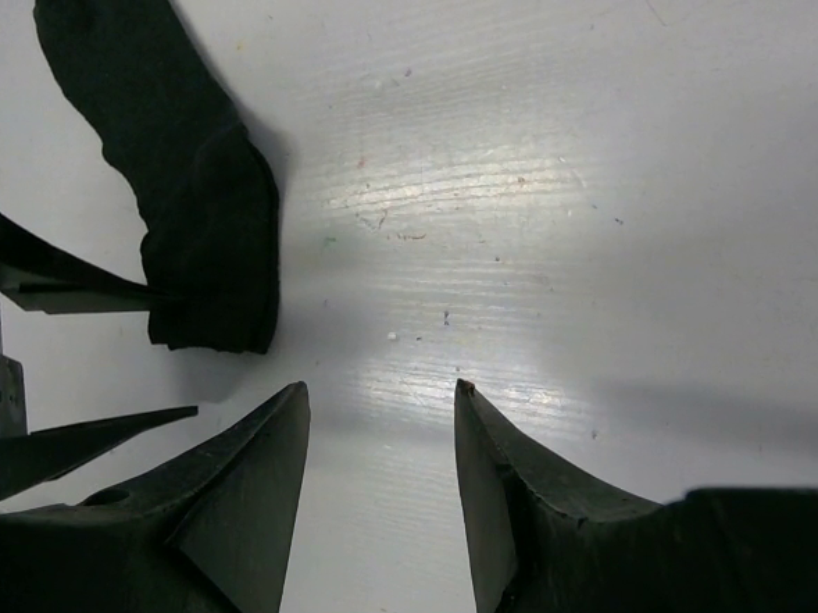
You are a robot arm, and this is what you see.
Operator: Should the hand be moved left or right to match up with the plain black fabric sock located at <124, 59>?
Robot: left
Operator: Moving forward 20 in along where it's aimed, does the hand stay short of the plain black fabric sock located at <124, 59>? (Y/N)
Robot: N
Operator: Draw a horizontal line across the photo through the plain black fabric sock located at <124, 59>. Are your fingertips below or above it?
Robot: below
